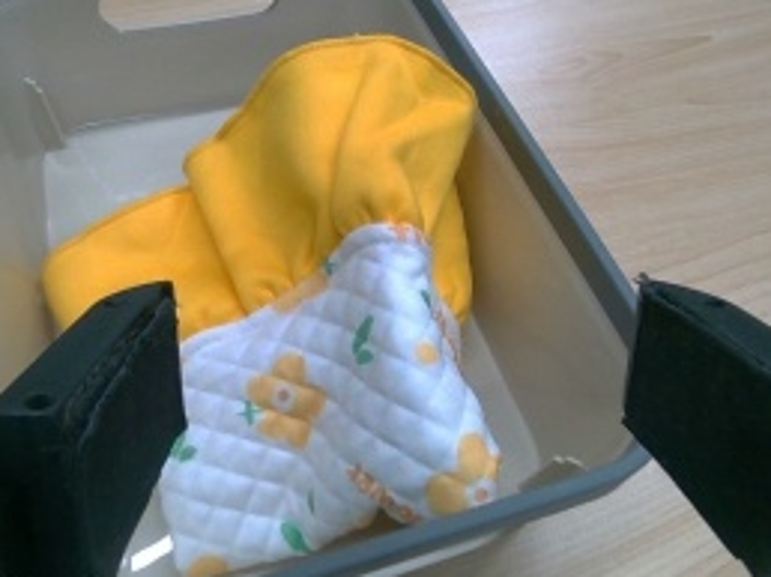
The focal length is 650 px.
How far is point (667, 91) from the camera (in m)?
0.390
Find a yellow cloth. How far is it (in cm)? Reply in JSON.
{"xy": [336, 153], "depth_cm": 21.4}
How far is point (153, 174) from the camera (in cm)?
32.2
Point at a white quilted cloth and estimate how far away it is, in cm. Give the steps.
Pixel: (336, 434)
Edge pixels: (279, 299), (342, 529)
Apparent size = √((342 − 279)² + (529 − 299)²) = 238 px
True size ≈ 7.9 cm
Distance from the camera = focal length × true size ÷ apparent size = 650 × 7.9 ÷ 238 = 21.6 cm
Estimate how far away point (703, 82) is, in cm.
39.7
